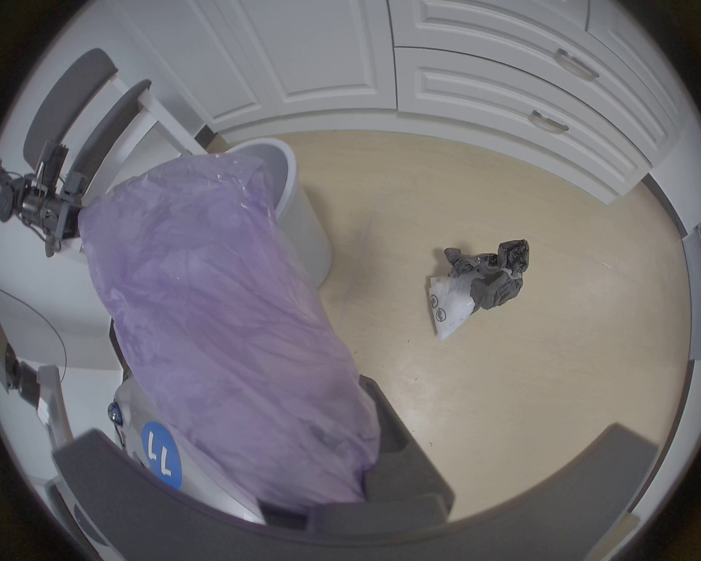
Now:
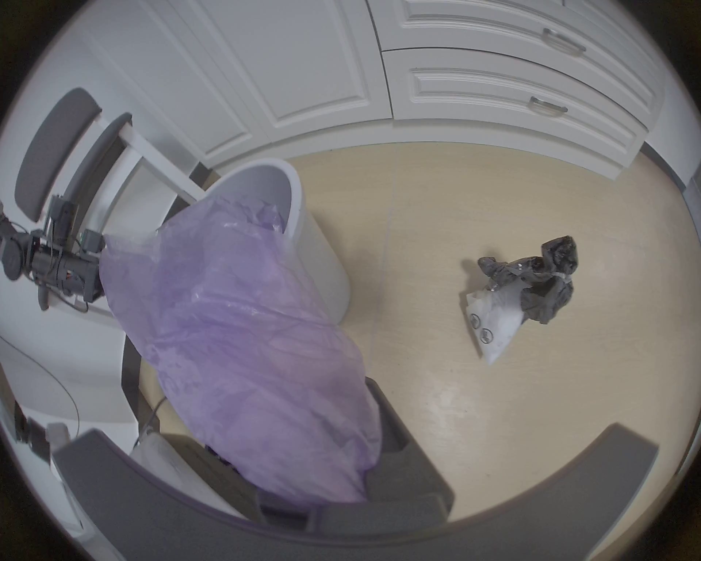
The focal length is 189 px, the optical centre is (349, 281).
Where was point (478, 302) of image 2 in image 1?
[438, 285]
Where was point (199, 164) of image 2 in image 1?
[206, 127]
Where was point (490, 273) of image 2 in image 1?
[453, 261]
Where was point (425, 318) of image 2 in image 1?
[392, 293]
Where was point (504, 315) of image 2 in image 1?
[457, 299]
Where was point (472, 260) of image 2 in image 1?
[442, 249]
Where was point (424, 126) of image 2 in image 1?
[425, 121]
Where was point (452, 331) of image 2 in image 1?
[414, 308]
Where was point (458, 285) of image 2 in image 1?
[426, 269]
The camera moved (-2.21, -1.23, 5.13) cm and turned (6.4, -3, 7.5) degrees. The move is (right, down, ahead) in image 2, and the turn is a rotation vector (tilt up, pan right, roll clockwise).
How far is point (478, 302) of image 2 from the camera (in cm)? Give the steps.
Same point in image 1: (438, 285)
Lens distortion: too large to triangulate
Depth by eye ≈ 25.6 cm
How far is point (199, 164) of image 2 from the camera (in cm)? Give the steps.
Same point in image 1: (206, 127)
Lens distortion: too large to triangulate
Depth by eye ≈ 73.9 cm
